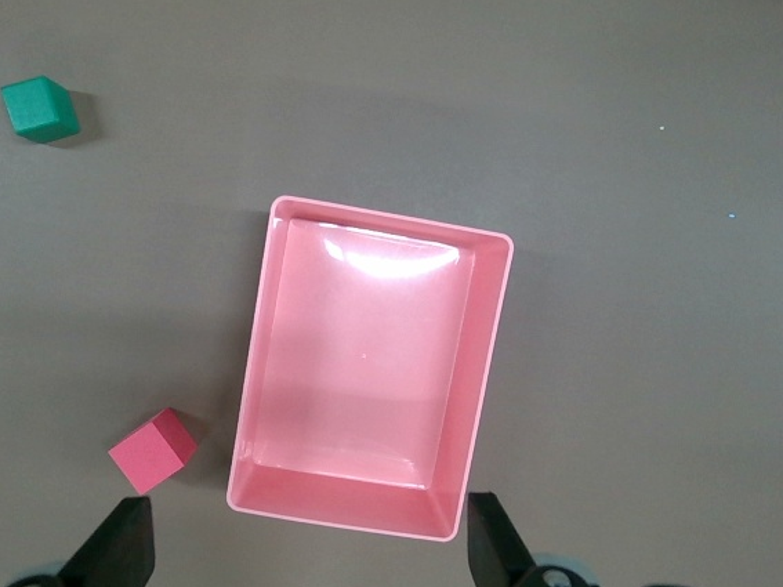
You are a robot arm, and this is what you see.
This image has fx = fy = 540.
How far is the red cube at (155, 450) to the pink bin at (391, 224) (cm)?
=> Close to 34.8 cm.
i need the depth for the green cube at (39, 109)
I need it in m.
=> About 0.551 m.
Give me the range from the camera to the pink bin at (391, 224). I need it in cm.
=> I'd estimate 55.0 cm.
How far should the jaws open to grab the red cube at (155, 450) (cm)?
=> My estimate is 8.1 cm.
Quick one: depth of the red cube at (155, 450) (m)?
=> 0.572 m, roughly.
